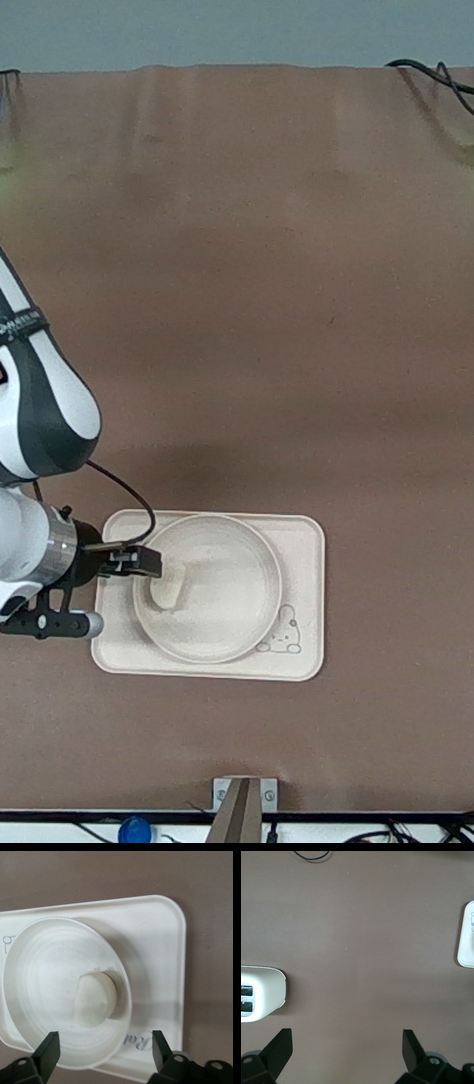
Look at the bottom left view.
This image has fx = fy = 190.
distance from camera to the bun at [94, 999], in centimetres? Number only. 22.1
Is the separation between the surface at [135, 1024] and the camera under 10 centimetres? no
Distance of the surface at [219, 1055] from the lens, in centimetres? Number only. 20.6
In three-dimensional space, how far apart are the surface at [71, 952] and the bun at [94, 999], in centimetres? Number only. 7.6
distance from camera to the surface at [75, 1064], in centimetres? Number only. 26.2
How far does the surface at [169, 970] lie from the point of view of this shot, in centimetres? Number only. 21.1
